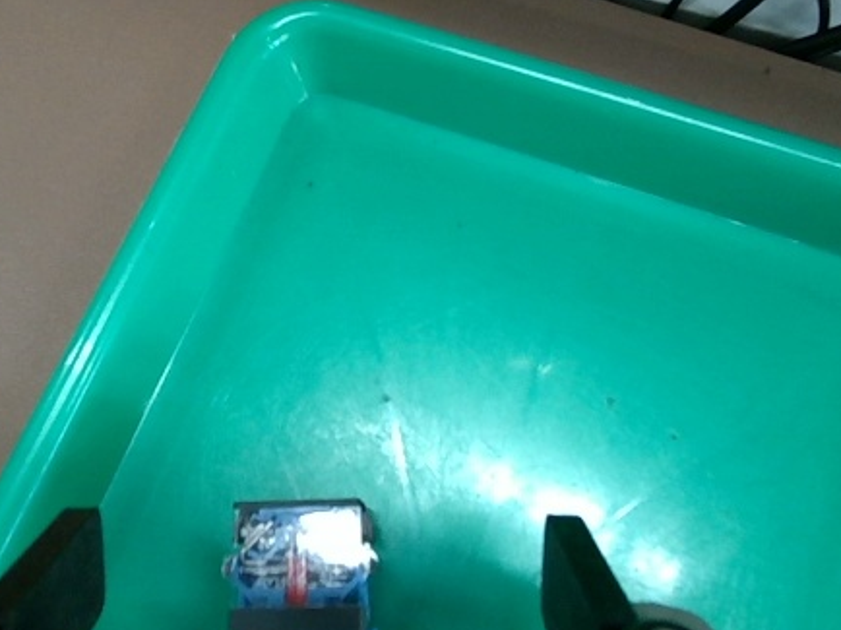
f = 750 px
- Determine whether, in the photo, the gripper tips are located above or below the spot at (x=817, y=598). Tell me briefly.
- The gripper tips appear above the spot at (x=817, y=598) in the photo.
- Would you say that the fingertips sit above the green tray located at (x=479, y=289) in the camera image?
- No.
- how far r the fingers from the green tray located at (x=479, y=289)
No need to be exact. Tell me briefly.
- I'd put it at 96 mm.
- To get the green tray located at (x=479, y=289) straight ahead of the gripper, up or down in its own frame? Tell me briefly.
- It's up in the gripper's frame.
